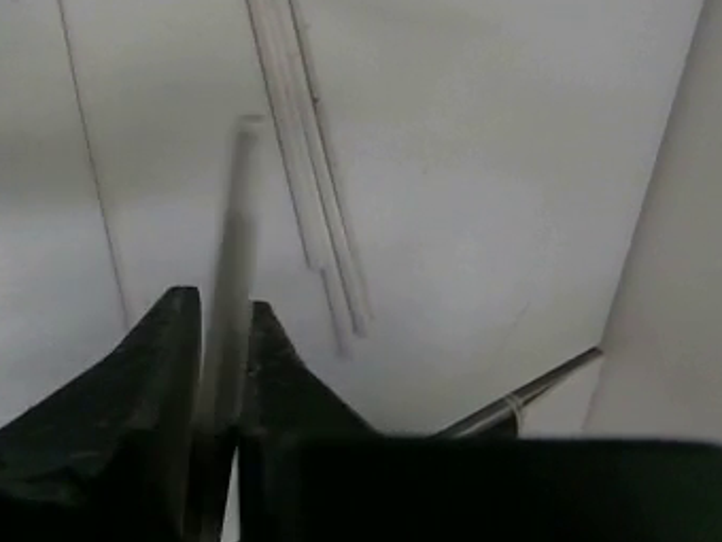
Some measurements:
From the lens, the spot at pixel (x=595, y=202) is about 71.7 cm away.
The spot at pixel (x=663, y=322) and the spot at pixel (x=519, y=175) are 34.0 cm apart.
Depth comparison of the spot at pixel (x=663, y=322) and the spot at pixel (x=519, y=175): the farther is the spot at pixel (x=663, y=322).
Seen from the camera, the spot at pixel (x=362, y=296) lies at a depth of 45.8 cm.
